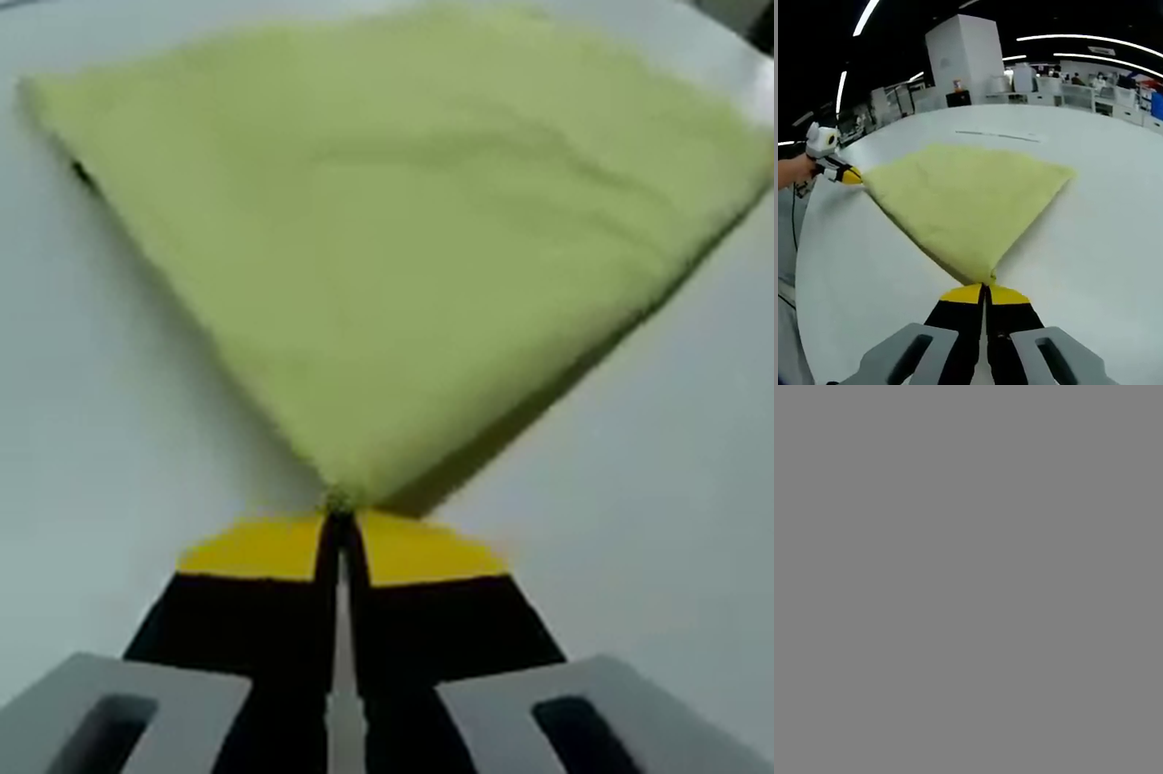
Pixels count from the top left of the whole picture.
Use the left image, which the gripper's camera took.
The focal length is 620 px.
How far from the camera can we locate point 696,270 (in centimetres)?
24.1

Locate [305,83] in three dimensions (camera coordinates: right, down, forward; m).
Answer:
(-0.035, -0.130, 0.244)

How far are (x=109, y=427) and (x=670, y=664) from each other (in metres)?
0.16

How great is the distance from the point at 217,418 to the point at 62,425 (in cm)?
4.1

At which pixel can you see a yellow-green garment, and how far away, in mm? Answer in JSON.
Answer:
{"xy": [404, 194], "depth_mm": 211}

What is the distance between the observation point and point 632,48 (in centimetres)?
40.2

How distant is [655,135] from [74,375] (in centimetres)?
29.9

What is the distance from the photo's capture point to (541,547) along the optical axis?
0.16 m

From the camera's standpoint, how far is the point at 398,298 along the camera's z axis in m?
0.18

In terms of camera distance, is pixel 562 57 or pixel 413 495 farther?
pixel 562 57

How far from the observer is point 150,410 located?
0.505ft

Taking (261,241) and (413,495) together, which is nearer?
(413,495)

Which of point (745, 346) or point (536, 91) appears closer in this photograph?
point (745, 346)

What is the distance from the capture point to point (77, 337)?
0.523ft

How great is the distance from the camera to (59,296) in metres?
0.17

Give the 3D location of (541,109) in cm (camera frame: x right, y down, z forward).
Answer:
(7.9, -13.3, 27.7)

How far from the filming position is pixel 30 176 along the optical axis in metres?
0.19

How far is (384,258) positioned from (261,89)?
4.28 inches
